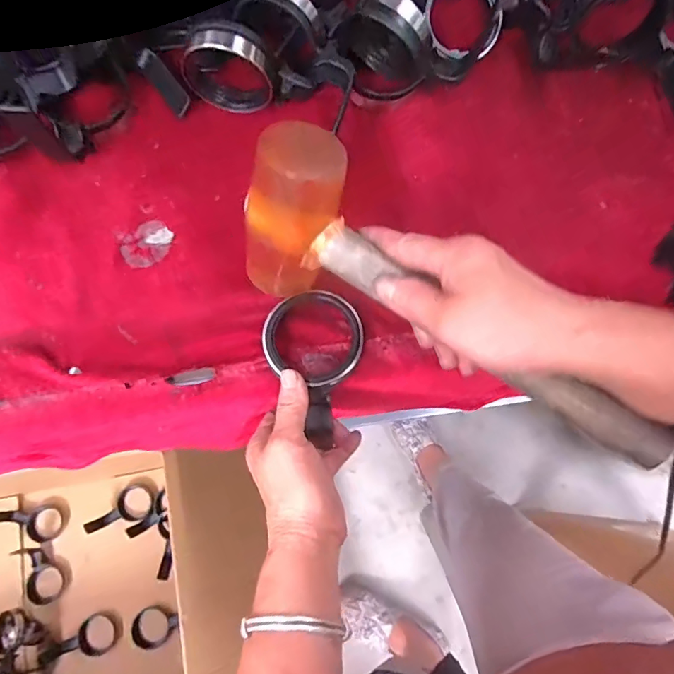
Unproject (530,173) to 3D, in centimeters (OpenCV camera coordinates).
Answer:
(16.2, -13.7, 39.1)

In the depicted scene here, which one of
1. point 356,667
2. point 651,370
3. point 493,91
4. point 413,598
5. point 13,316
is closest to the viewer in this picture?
point 651,370

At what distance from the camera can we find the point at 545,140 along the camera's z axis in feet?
1.312

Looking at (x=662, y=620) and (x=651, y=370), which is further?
(x=662, y=620)

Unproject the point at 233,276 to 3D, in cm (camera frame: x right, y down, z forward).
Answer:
(-8.1, -4.7, 36.5)

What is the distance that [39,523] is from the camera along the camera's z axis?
947 mm

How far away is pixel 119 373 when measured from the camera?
33.5 centimetres

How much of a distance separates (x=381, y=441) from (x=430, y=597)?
0.328 meters

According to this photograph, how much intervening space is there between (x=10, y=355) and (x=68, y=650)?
0.873 meters

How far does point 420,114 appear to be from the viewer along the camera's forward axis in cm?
39.6

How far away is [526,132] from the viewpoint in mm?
402

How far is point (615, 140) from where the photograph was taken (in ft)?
1.331

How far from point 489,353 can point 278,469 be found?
0.470ft

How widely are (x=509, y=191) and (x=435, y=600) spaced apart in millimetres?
880

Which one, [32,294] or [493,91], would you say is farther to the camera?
[493,91]

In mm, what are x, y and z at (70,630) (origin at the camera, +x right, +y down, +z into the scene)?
(-520, 572, 910)

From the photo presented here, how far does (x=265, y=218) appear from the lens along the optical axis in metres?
0.283

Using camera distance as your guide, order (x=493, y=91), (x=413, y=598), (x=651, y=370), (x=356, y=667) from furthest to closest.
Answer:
1. (x=413, y=598)
2. (x=356, y=667)
3. (x=493, y=91)
4. (x=651, y=370)

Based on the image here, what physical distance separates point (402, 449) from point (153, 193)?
79.2 cm

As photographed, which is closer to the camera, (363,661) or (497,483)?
(363,661)

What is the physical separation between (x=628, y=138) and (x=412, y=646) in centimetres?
85.6

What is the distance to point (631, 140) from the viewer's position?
40.6 centimetres

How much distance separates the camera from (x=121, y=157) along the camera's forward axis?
1.250 ft
